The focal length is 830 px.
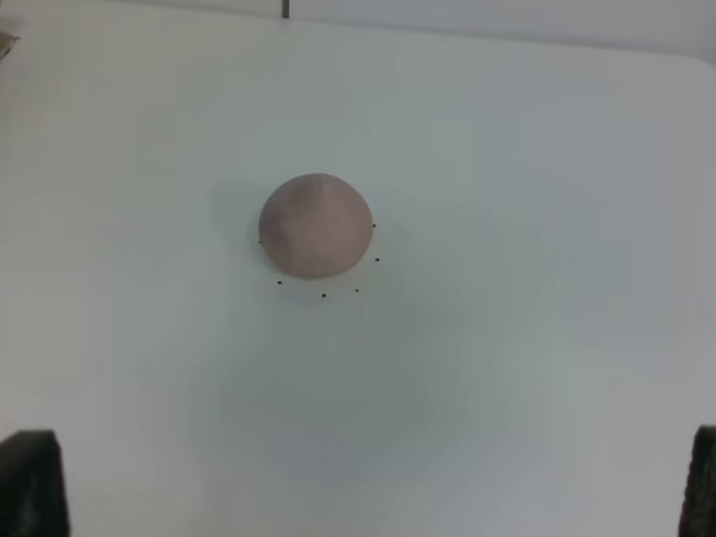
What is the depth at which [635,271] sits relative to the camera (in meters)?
0.530

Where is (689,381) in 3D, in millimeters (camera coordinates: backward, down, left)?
(-474, 64, -188)

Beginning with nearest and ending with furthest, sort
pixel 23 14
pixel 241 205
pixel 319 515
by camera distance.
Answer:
pixel 319 515
pixel 241 205
pixel 23 14

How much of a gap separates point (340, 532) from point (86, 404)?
0.501 feet

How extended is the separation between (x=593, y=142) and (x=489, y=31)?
0.521 ft

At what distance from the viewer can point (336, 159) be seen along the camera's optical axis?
58.8 cm

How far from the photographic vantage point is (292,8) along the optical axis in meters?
0.711

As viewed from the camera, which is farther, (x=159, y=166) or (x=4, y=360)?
(x=159, y=166)

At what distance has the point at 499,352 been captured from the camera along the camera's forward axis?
1.577 ft

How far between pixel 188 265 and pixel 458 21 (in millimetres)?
345

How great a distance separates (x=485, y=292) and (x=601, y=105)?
0.740 feet

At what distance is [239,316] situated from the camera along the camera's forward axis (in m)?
0.489

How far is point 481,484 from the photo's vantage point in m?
0.423

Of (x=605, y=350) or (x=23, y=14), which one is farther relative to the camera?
(x=23, y=14)

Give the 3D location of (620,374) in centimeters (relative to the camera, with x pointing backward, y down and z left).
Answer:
(-47.5, 6.0, -14.9)

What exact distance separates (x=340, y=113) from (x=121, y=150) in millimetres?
162

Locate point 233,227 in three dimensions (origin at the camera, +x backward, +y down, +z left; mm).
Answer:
(-537, -27, 81)

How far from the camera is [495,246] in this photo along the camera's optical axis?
0.538 metres

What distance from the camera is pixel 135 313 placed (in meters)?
0.485

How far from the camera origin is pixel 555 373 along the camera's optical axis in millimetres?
473

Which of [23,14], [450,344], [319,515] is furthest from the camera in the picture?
[23,14]

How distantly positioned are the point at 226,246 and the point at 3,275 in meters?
0.133
